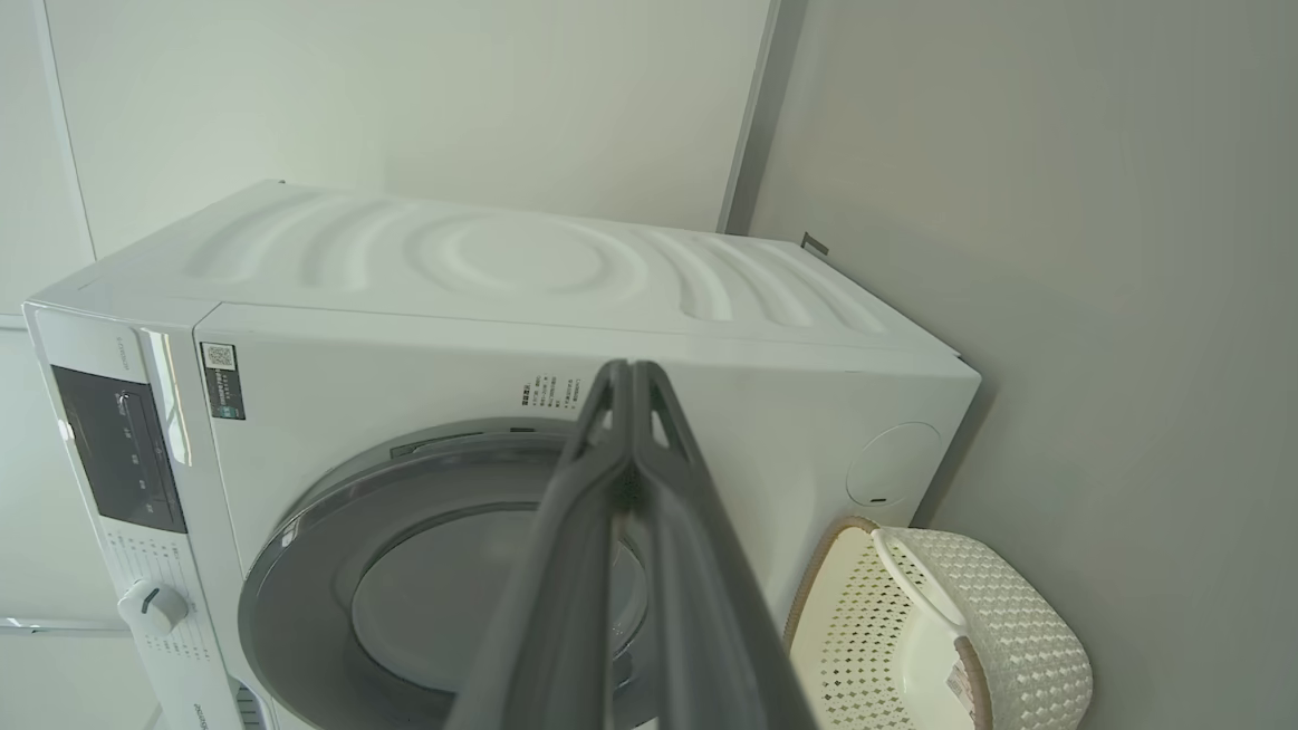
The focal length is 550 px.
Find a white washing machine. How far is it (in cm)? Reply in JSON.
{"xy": [323, 359], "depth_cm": 40.0}
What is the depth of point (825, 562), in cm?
53.5
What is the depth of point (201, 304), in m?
0.398
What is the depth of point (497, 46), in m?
0.967
